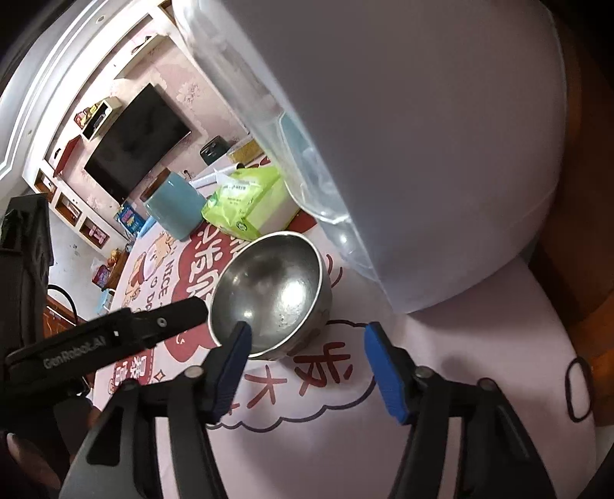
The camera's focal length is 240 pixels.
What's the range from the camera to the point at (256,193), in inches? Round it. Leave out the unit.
10
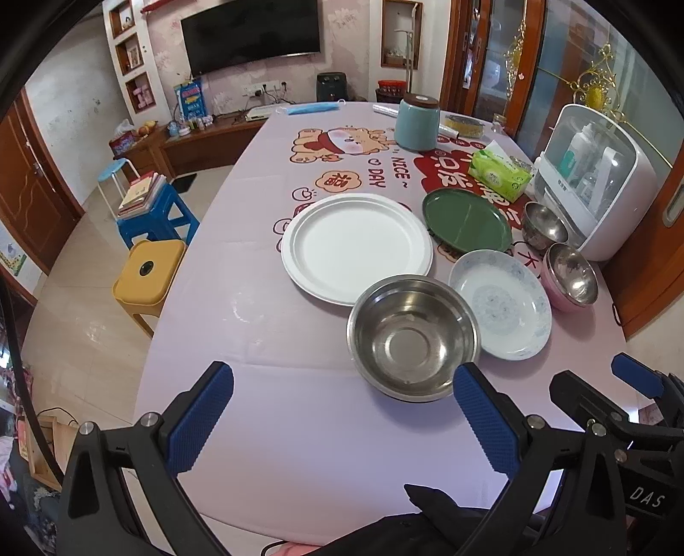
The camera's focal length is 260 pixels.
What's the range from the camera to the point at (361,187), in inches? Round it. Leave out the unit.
19
